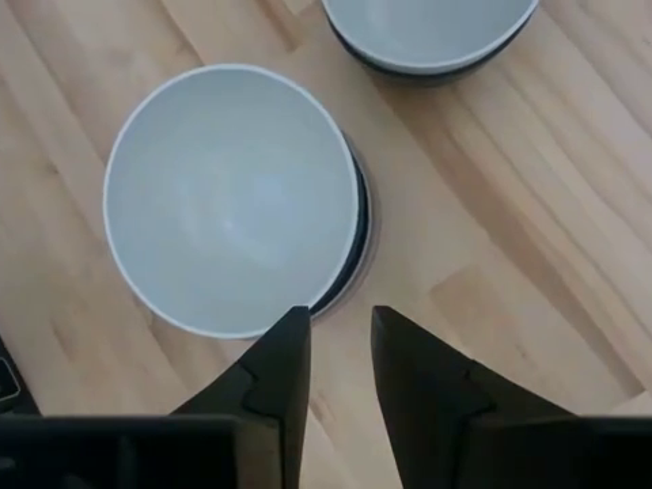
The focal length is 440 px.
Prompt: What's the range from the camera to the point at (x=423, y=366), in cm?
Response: approximately 7.6 centimetres

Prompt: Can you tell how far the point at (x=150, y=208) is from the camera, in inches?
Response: approximately 10.3 inches

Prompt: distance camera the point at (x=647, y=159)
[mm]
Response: approximately 354 millimetres

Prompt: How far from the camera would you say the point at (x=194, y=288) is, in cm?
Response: approximately 26.3 centimetres

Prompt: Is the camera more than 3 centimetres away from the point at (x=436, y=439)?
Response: yes

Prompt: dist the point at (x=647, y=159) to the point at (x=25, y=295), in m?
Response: approximately 0.571 metres

